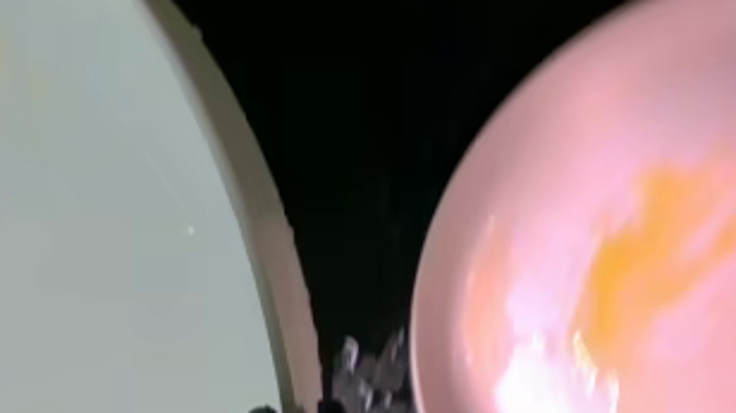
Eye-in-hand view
### 30 cm: is the point at (577, 68) farther than that from the camera? (yes/no)
No.

### For the log: distance between the point at (507, 316) and the point at (624, 153)? In cm, please.
5.0

### How far does the point at (436, 371) lie from the point of view of this shot? In cm, please.
20.7

### Find the real distance, not the image one, between the point at (603, 292) and the point at (713, 311). In cm, please.
2.6

### Are the camera and the point at (512, 27) separated by more than 40 cm? (yes/no)
No.

### Need depth of the point at (713, 311) from the camera. In cm, please.
20.2

### From where this photo was taken, how far away is the point at (507, 316)? In cm, please.
20.6

### the depth at the point at (603, 292)? In cm, please.
20.3

